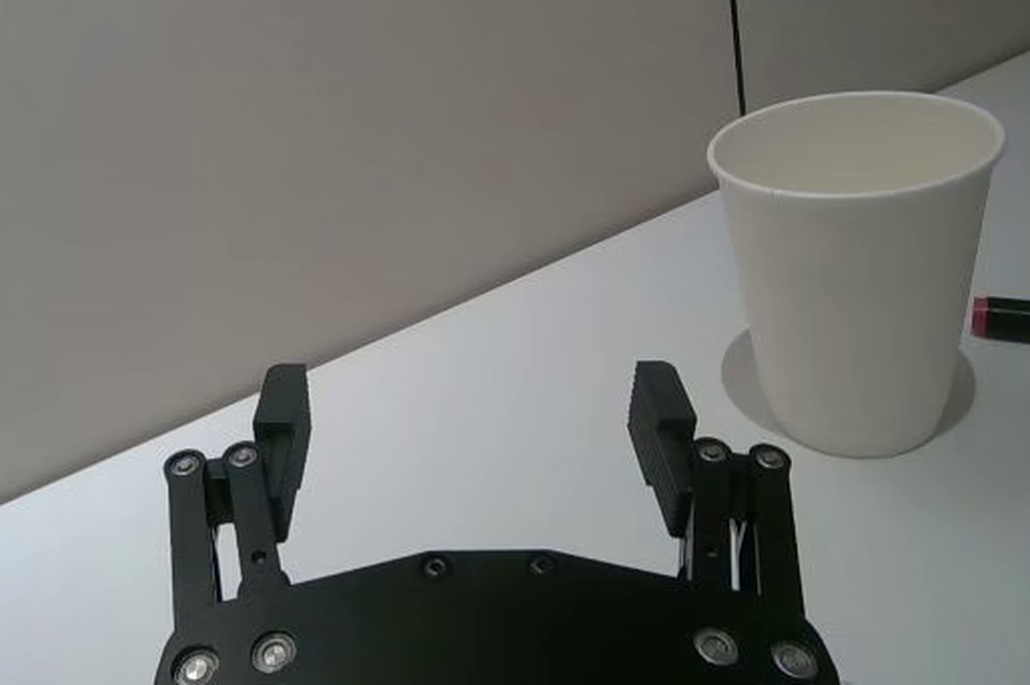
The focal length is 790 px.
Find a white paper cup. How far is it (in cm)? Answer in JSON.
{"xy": [856, 273], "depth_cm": 23.9}
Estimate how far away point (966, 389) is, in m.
0.302
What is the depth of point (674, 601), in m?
0.110
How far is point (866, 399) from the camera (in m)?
0.268
